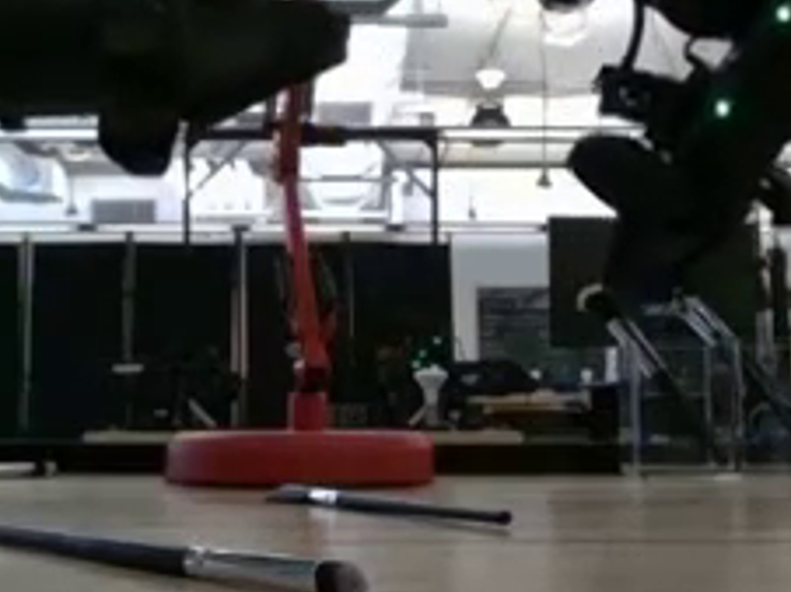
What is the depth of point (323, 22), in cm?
46.4
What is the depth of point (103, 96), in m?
0.45
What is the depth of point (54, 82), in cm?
45.0
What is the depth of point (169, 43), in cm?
43.6
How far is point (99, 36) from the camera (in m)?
0.39
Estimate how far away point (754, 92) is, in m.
0.61
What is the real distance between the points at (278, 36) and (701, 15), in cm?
30.5
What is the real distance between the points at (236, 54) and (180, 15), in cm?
2.9
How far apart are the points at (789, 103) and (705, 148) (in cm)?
4.9
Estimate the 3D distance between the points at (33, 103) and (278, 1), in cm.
10.6
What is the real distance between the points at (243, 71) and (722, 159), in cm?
31.2
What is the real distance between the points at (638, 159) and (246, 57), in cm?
26.1
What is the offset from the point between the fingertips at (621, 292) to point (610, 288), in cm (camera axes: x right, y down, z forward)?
-1.1, -0.2, -1.7
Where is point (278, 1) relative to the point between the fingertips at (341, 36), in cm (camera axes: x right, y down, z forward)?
-2.6, -0.9, -2.3
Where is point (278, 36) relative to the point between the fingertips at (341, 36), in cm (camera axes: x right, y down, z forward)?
-2.6, 0.6, -2.5
